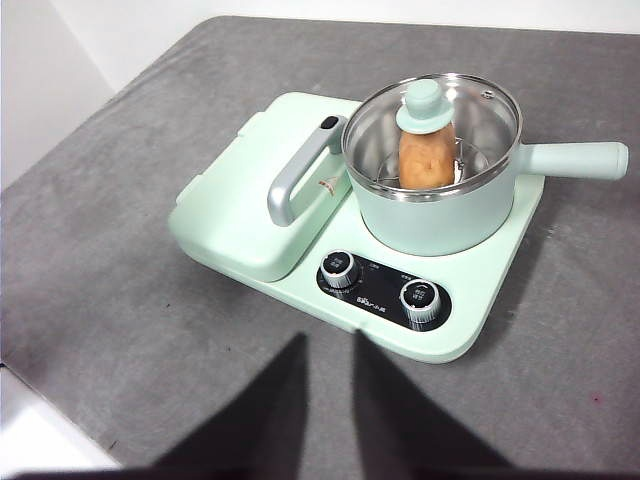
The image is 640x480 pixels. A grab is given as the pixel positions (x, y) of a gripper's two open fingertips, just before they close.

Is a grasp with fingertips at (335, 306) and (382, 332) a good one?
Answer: No

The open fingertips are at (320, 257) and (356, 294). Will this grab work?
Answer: Yes

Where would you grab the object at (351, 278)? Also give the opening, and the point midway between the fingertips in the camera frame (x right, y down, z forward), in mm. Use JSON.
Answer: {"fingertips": [[319, 283], [360, 261]], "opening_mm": 45, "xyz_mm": [12, 33, 434]}

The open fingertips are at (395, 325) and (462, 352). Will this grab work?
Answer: No

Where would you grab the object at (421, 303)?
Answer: [[390, 308], [452, 300]]

